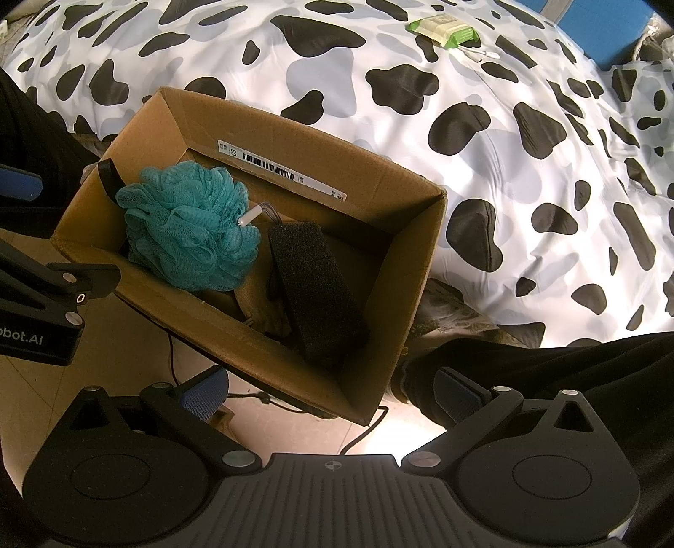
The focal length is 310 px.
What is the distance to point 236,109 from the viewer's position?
0.667 feet

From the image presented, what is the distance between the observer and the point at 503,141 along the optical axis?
0.811ft

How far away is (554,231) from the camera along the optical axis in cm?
25.0

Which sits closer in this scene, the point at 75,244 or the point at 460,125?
the point at 75,244

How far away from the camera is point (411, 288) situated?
19.5cm

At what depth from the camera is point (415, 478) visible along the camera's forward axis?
51 millimetres

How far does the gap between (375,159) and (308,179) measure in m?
0.069

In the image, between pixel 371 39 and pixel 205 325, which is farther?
pixel 371 39

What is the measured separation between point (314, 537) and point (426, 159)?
0.277 metres

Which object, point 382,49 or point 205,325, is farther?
point 382,49

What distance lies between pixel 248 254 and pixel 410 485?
248 mm

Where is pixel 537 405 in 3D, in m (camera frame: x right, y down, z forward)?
(0.061, 0.033, 0.075)

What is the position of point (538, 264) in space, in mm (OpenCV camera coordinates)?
(204, -28, 264)

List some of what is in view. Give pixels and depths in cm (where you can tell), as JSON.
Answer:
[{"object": "teal mesh bath pouf", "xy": [189, 227]}, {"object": "brown cardboard box", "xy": [416, 257], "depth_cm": 20.7}, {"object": "green wipes pack", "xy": [446, 30]}, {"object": "black sponge block", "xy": [311, 287], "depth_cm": 22.2}, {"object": "cow-print bedspread", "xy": [526, 126], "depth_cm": 25.2}, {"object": "thin cable", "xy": [172, 357]}]

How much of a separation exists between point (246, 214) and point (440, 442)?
0.821 feet

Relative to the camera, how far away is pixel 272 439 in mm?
523

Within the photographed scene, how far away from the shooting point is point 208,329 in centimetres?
19.8

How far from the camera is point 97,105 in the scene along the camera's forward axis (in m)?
0.257
